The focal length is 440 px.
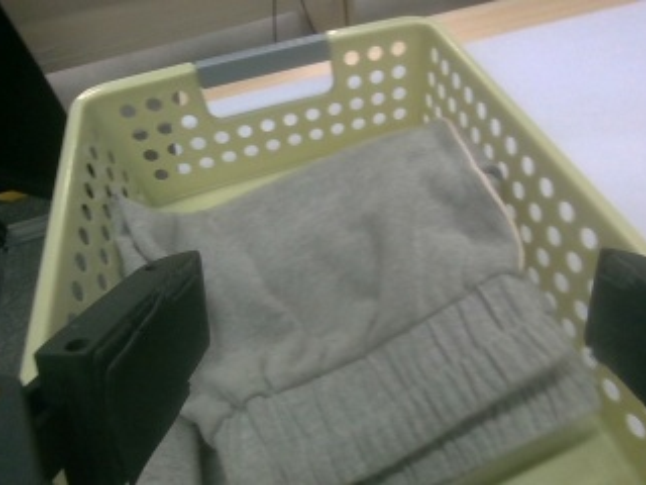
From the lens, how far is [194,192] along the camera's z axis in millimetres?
304

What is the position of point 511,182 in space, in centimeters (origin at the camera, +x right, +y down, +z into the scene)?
(9.2, -2.9, 20.7)

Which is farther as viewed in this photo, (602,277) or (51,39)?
(51,39)

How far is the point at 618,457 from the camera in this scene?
0.577 ft

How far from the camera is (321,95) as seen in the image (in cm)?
28.0

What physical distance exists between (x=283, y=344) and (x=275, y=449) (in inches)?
1.83

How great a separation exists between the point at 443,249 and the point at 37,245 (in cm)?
128.8

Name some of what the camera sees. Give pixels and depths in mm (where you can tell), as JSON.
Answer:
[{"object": "basket", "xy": [279, 91]}, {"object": "grey garment", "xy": [350, 263], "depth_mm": 216}]

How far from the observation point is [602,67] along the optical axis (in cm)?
34.3

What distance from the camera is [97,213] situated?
0.219 meters

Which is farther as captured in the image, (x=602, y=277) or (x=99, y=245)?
(x=99, y=245)

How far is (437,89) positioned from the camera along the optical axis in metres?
0.265

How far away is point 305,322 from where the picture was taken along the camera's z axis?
21.0 centimetres

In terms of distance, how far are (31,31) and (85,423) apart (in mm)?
1441

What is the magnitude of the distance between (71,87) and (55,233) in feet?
4.763

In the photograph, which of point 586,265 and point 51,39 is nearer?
point 586,265

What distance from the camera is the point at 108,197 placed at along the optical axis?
0.236 meters

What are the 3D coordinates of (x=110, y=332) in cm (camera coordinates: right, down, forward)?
(-3.1, 1.3, 6.7)
